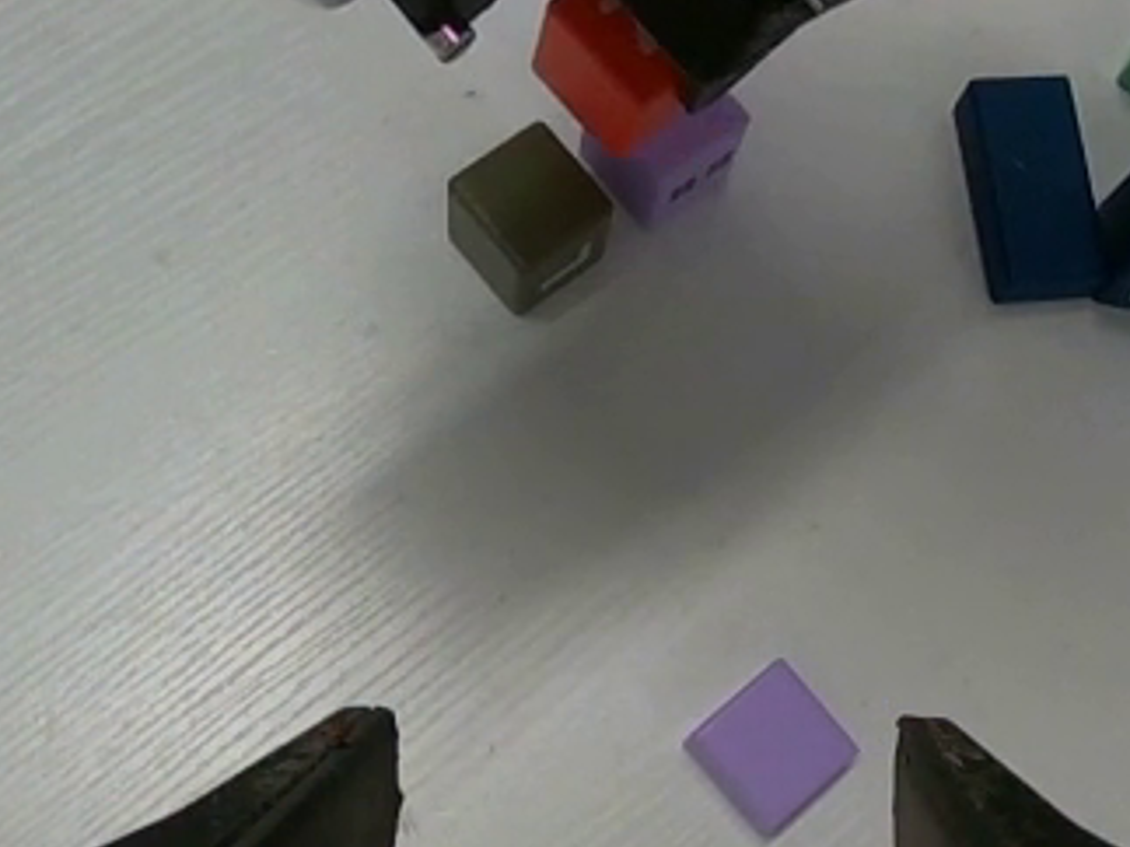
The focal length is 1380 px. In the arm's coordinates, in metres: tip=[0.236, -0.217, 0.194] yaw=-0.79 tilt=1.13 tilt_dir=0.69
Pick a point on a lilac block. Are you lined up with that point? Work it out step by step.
Lilac block: at (771, 750)
Spot straight below the gripper: (522, 842)
Error right in the image ≈ 0.057 m
Error up in the image ≈ 0.021 m
Image right, in the arm's axes = (cos(yaw), sin(yaw)) = (cos(-0.79), sin(-0.79)) = (0.704, -0.710)
Image up, in the arm's axes = (-sin(yaw), cos(yaw)) = (0.710, 0.704)
Move = error right × image right + error up × image up = 0.057 × (0.704, -0.710) + 0.021 × (0.710, 0.704) = (0.055, -0.026) m
Target = tip + move = (0.236, -0.217) + (0.055, -0.026) = (0.291, -0.243) m
Distance to move = √(0.055² + (-0.026)²) = 0.061 m
Lined up (within 0.02 m)? 0.061 ≥ 0.02, so no
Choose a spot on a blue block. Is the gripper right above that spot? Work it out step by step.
Blue block: at (1037, 225)
Spot straight below the gripper: (522, 842)
Error right in the image ≈ 0.128 m
Error up in the image ≈ 0.160 m
Image right, in the arm's axes = (cos(yaw), sin(yaw)) = (cos(-0.79), sin(-0.79)) = (0.704, -0.710)
Image up, in the arm's axes = (-sin(yaw), cos(yaw)) = (0.710, 0.704)
Move = error right × image right + error up × image up = 0.128 × (0.704, -0.710) + 0.160 × (0.710, 0.704) = (0.204, 0.022) m
Target = tip + move = (0.236, -0.217) + (0.204, 0.022) = (0.440, -0.195) m
Distance to move = √(0.204² + 0.022²) = 0.205 m
Lined up (within 0.02 m)? 0.205 ≥ 0.02, so no
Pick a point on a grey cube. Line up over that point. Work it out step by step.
Grey cube: at (530, 218)
Spot straight below the gripper: (522, 842)
Error right in the image ≈ -0.005 m
Error up in the image ≈ 0.143 m
Image right, in the arm's axes = (cos(yaw), sin(yaw)) = (cos(-0.79), sin(-0.79)) = (0.704, -0.710)
Image up, in the arm's axes = (-sin(yaw), cos(yaw)) = (0.710, 0.704)
Move = error right × image right + error up × image up = -0.005 × (0.704, -0.710) + 0.143 × (0.710, 0.704) = (0.098, 0.104) m
Target = tip + move = (0.236, -0.217) + (0.098, 0.104) = (0.334, -0.113) m
Distance to move = √(0.098² + 0.104²) = 0.143 m
Lined up before the move (within 0.02 m)? 0.143 ≥ 0.02, so no
